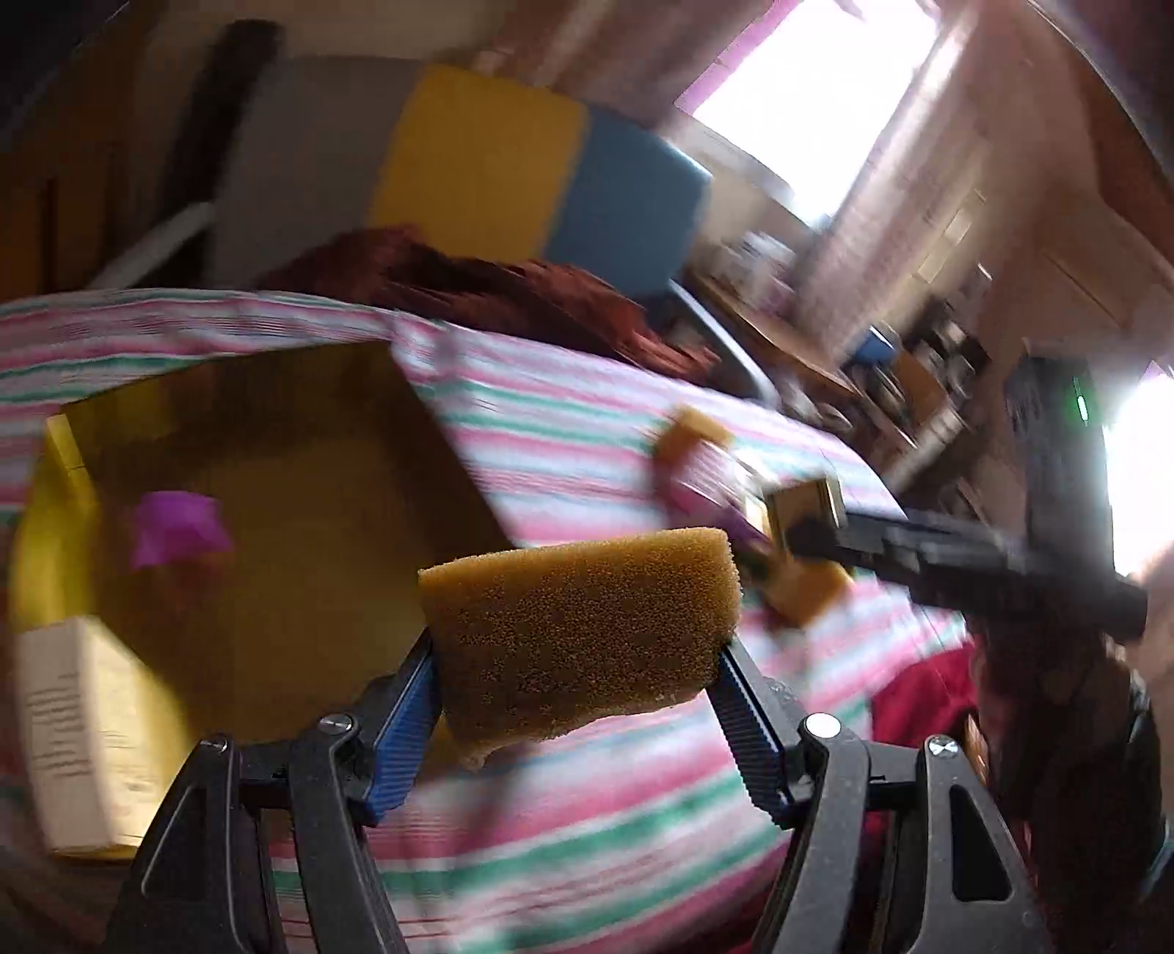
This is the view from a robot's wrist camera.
Looking at the picture, what's the actual width of the brown sponge at pixel (548, 641) (centimeters)? Answer: Approximately 4.2 cm
Checking: how far is the brown sponge at pixel (548, 641) from my camera right now (centimeters)? Answer: Approximately 10.0 cm
Can you estimate how far the striped cover at pixel (621, 833) is from the brown sponge at pixel (548, 641) (centimeters)? Answer: Approximately 17.1 cm
